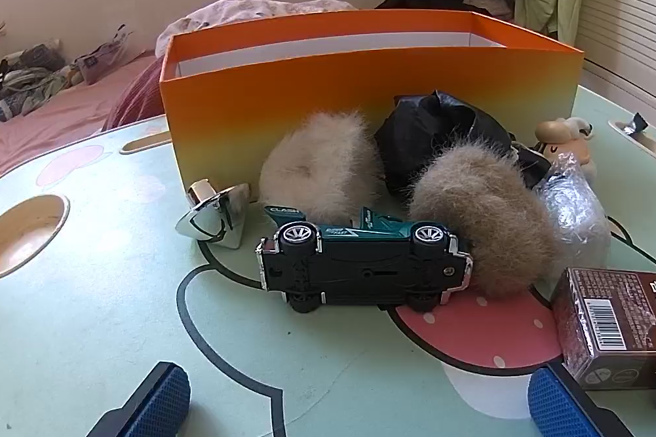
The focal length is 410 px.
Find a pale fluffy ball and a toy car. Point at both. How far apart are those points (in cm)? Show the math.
Pale fluffy ball: at (474, 190), depth ≈ 13.5 cm
Toy car: at (386, 261), depth ≈ 13.2 cm
Offset in the image plane ≈ 3.9 cm
Depth offset = 13.5 − 13.2 = 0.3 cm
Straight-line distance = √(offset in the image plane² + depth offset²) = √(3.9² + 0.3²) = 3.9 cm
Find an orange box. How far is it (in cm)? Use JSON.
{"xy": [236, 86], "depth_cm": 15.3}
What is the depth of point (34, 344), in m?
0.125
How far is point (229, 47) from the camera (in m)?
0.245
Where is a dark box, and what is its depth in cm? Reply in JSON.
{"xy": [630, 329], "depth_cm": 10.9}
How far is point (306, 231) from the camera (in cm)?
13.1
